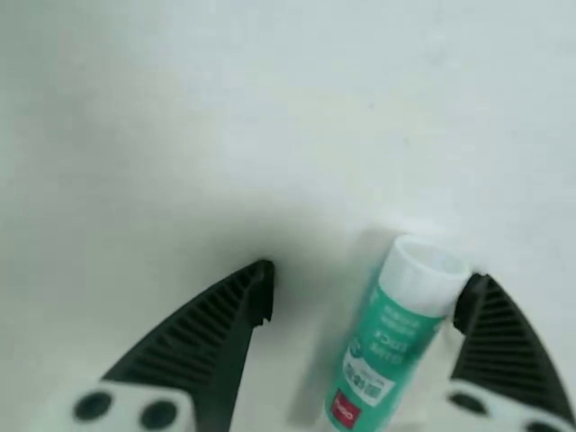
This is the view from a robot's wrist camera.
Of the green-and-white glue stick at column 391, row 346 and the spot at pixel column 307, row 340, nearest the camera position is the green-and-white glue stick at column 391, row 346.
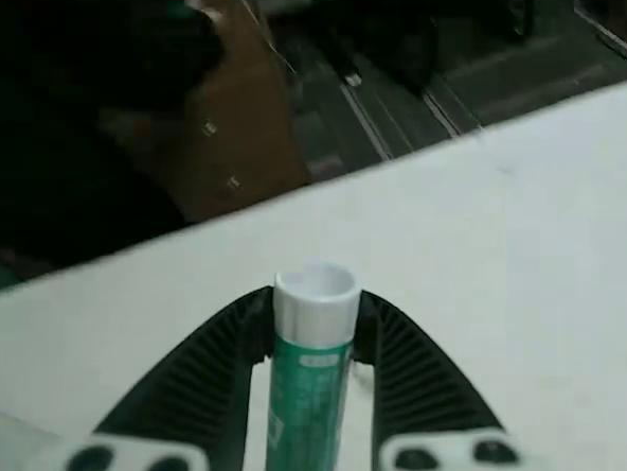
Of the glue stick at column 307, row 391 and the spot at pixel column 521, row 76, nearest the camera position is the glue stick at column 307, row 391.
